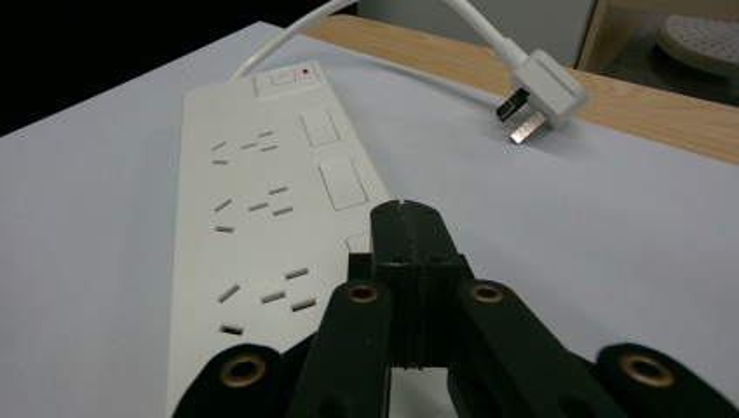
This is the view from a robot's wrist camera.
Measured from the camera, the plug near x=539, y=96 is 181 mm away.
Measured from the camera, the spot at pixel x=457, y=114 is 226 mm away.
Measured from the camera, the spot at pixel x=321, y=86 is 215 mm away.
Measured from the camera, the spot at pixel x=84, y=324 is 151 mm away.
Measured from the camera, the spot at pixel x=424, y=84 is 254 mm away.
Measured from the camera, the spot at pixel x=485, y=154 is 199 mm away.
